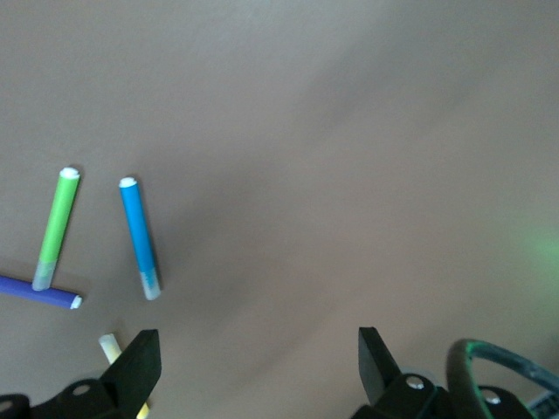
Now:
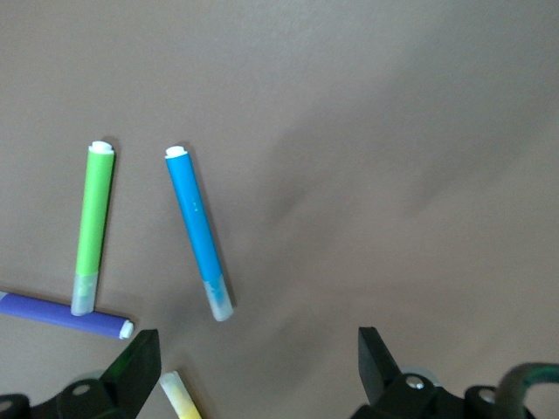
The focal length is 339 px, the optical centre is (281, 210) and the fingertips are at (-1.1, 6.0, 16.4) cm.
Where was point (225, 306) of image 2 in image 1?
[155, 289]
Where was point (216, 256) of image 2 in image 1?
[151, 255]
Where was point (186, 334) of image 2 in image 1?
[122, 307]
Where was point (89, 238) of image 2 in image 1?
[53, 236]
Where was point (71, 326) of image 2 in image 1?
[30, 299]
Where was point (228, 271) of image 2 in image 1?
[159, 265]
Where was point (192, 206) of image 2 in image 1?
[136, 222]
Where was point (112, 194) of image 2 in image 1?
[74, 205]
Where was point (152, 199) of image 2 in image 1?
[106, 210]
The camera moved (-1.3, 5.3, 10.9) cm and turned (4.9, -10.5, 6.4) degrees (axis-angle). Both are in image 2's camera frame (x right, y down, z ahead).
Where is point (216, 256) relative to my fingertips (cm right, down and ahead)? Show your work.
In image 1: (151, 255)
Lens distortion: small
With the camera's turn undone = (151, 255) rotated by (-4.9, 10.5, -6.4) degrees = (224, 292)
Shift in y = 292 − 256 = 36 px
Pixels from centre = 292 − 210 = 82 px
Depth = (focal length × move down − pixels from centre × move ahead) ÷ shift = (339 × 5.3 − 82 × 10.9) ÷ 36 = (1796.7 − 893.8) ÷ 36 = 902.9 ÷ 36 = 25.1 cm
Right of the camera = (x − centre x) × depth ÷ focal length = (216 − 281) × 25.1 ÷ 339 = -4.8 cm
Down from the camera = (y − centre y) × depth ÷ focal length = (256 − 210) × 25.1 ÷ 339 = 3.4 cm
Offset = (right, down, depth) − fingertips = (-4.8, 3.4, 25.1) − (-1.1, 6.0, 16.4) = (-3.7, -2.6, 8.7) cm
Would closing now pinch that exact spot? no
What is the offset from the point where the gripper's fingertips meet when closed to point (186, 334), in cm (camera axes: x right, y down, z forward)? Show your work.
In image 1: (122, 307)
Lens distortion: small, but the shift is too small to rely on once the turn is undone
Depth ≈ 27.5 cm
Right of the camera = (x − centre x) × depth ÷ focal length = (186 − 281) × 27.5 ÷ 339 = -7.7 cm
Down from the camera = (y − centre y) × depth ÷ focal length = (334 − 210) × 27.5 ÷ 339 = 10.1 cm
Offset = (right, down, depth) − fingertips = (-7.7, 10.1, 27.5) − (-1.1, 6.0, 16.4) = (-6.6, 4.1, 11.1) cm
Would closing now pinch that exact spot? no
